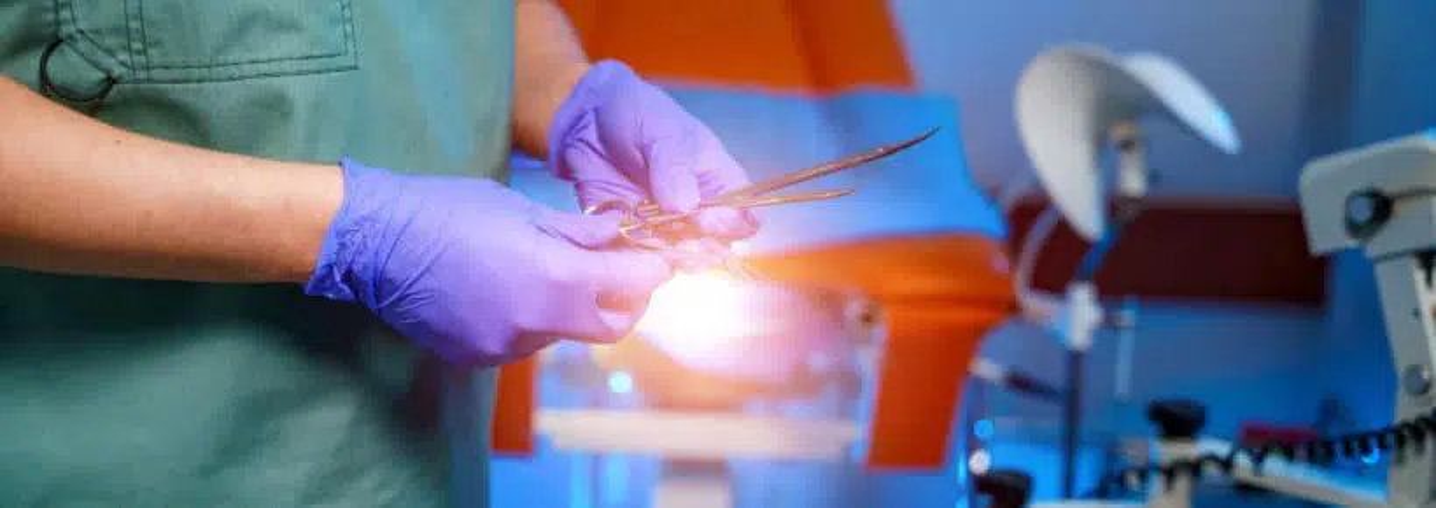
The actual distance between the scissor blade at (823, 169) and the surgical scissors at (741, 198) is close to 52 millimetres.
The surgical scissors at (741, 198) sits 678 millimetres from the camera.
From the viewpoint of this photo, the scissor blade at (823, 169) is 647 millimetres away.
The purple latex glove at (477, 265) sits 700 millimetres from the camera.
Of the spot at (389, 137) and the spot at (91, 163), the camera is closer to the spot at (91, 163).
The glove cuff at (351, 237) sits 673 millimetres from the camera.
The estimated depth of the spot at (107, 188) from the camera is 615 millimetres.
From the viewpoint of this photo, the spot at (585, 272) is 700 millimetres away.
